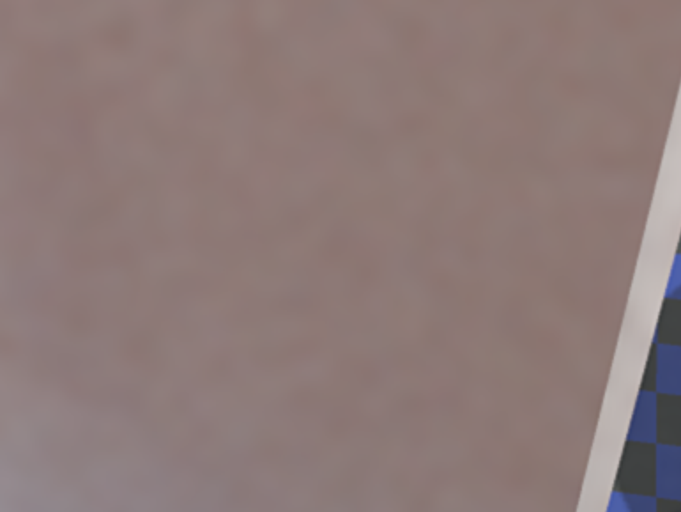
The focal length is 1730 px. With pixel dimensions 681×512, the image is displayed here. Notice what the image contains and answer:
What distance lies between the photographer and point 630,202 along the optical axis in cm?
32.1

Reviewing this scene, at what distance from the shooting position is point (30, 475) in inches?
18.36

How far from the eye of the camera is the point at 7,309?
0.408 meters

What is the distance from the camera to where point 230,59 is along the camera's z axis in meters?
0.322

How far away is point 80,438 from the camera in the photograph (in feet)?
1.455
